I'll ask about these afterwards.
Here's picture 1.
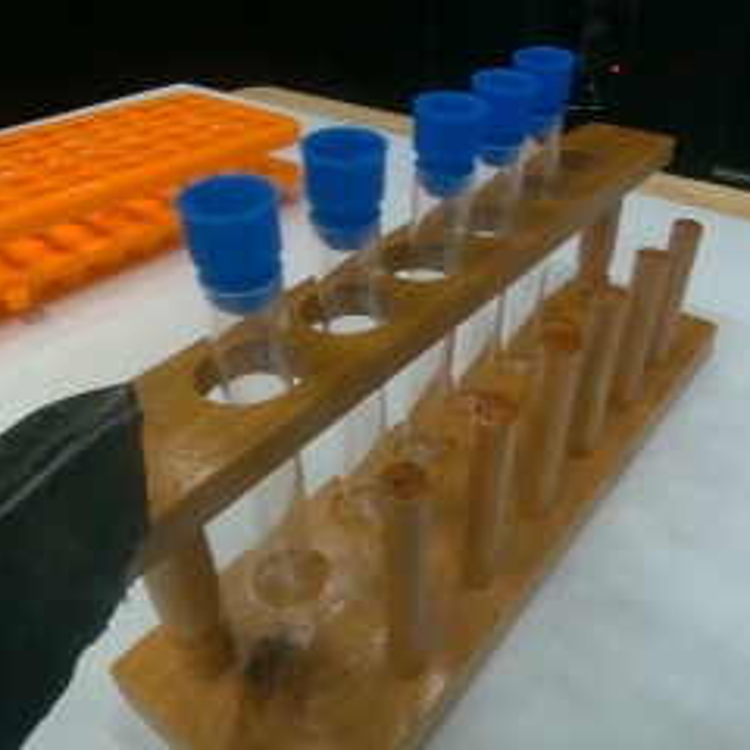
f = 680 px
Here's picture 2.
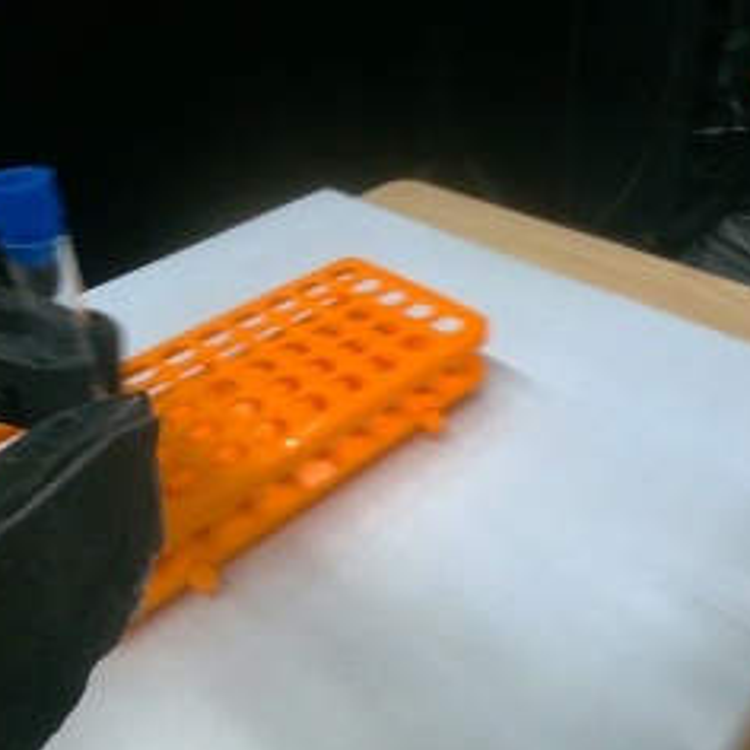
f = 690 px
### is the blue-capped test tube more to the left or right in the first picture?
left

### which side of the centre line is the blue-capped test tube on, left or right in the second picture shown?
left

